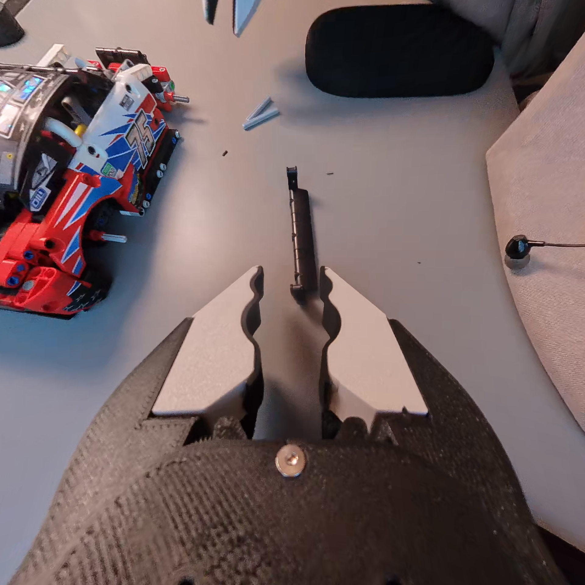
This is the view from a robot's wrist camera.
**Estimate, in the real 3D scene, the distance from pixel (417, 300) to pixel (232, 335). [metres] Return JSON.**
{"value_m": 0.138}

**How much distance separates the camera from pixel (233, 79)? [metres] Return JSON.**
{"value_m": 0.258}

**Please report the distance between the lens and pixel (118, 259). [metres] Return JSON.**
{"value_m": 0.185}

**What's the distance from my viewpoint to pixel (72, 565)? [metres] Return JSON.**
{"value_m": 0.038}

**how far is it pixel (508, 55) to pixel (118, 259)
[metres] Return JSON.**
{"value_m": 0.427}

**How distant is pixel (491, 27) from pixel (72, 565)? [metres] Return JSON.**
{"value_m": 0.430}

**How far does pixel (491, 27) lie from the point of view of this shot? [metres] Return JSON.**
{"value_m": 0.241}

